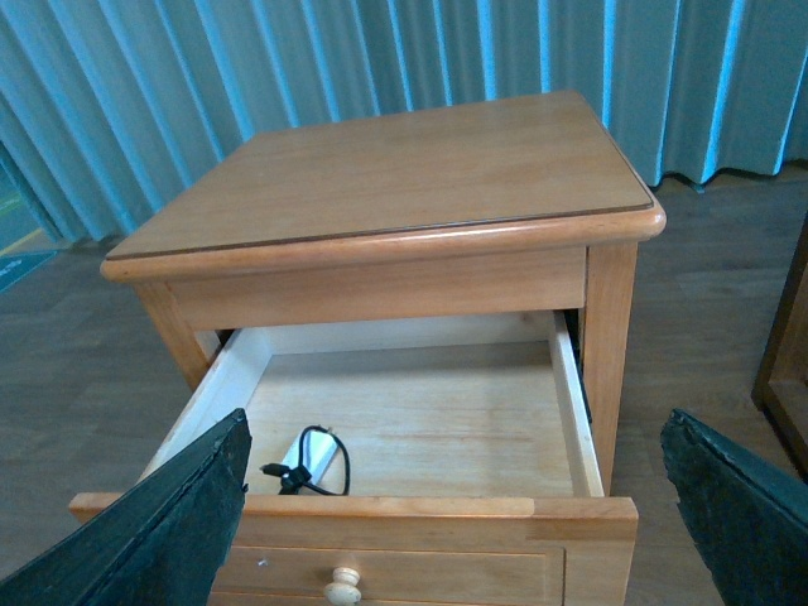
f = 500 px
**Question:** how far left right up down to get on the round knob at pixel (342, 587)
[mm] Answer in JSON. Count right and down as positive.
**Answer:** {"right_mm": -49, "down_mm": 250}

**Question:** Give the along-axis distance from the fingertip plane to the round knob at pixel (342, 587). [mm] Answer in JSON.
**Answer:** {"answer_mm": 114}

